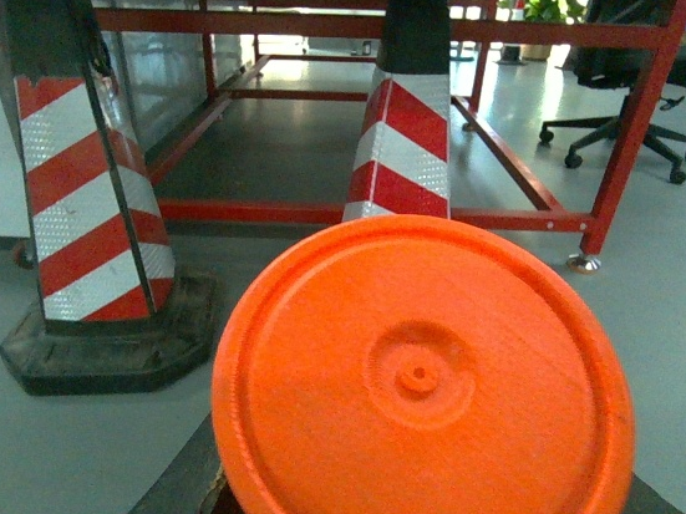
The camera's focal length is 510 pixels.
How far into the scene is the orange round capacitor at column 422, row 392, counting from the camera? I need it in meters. about 0.063 m
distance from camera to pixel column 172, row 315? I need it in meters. about 0.941 m
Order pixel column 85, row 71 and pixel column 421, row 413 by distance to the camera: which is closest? pixel column 421, row 413
